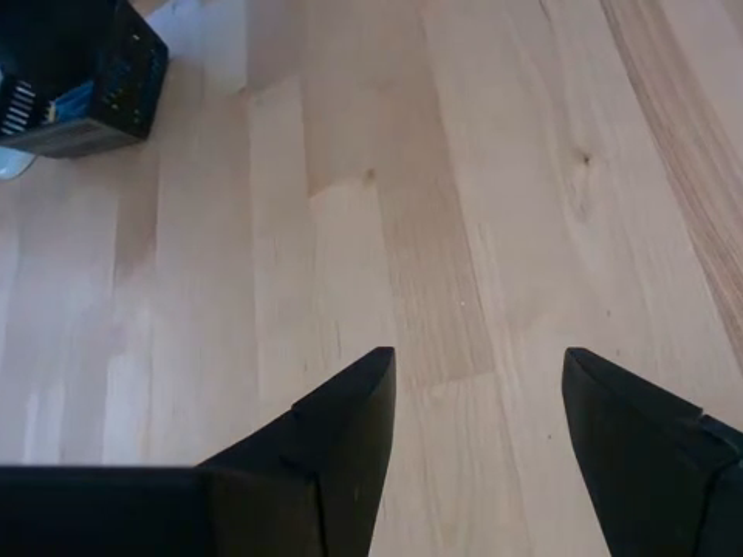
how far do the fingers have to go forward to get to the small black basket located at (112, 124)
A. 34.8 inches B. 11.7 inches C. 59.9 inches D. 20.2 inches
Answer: B.
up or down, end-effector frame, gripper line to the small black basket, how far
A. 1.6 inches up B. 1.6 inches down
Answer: A.
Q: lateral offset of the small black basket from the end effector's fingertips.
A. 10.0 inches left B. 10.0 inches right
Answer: A.
